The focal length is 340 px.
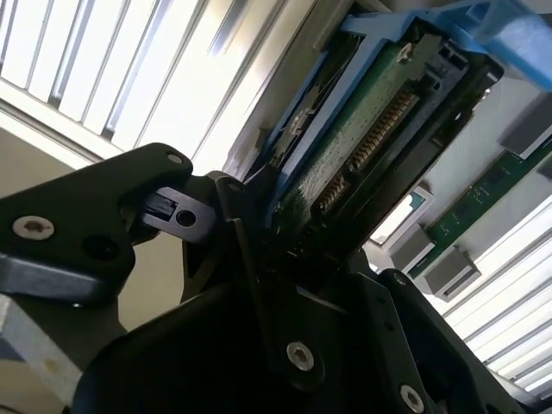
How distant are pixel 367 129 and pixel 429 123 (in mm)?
17

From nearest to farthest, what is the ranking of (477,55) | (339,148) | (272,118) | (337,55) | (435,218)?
(477,55) → (339,148) → (337,55) → (272,118) → (435,218)

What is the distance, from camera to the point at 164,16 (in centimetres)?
20.6

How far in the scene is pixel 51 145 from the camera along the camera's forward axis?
0.831ft

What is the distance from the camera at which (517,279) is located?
0.921ft

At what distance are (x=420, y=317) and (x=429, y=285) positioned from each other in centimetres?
18.2

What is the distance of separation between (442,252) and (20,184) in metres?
0.328

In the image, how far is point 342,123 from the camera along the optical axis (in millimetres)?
119

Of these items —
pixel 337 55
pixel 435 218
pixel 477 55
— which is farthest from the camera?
pixel 435 218

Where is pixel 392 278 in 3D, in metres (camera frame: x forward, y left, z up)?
(0.115, -0.040, -0.025)

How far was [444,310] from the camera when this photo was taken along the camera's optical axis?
0.302 metres

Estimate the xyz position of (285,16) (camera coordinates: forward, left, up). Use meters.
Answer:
(0.200, -0.007, 0.111)

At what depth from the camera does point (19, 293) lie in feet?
0.204

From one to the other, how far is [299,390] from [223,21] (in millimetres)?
206

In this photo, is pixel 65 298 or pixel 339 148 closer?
pixel 65 298

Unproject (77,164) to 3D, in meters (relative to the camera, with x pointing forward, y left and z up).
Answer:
(0.260, 0.151, 0.031)

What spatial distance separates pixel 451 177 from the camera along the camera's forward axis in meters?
0.234

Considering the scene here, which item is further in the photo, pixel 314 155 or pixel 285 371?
pixel 314 155

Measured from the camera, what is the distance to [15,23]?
0.215 m

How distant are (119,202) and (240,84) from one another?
0.523ft

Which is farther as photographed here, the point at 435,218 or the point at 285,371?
the point at 435,218

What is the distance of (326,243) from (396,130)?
1.58 inches

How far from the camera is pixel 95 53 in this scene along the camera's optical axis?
21.9 centimetres
